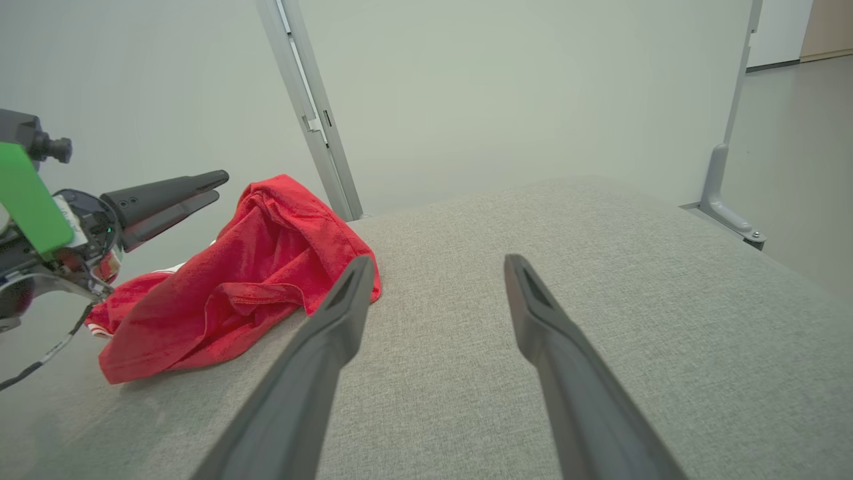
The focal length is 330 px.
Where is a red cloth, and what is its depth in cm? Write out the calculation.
Pixel: (188, 317)
Edge pixels: (109, 382), (331, 210)
Span in the image = sqrt((331 - 109)^2 + (382 - 210)^2) = 281 px
Actual span: about 23.7 cm
Distance = focal length * actual span / span in the image = 330 * 23.7 / 281 = 27.8 cm
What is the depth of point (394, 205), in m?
0.839
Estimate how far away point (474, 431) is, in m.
0.205
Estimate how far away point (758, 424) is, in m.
0.181
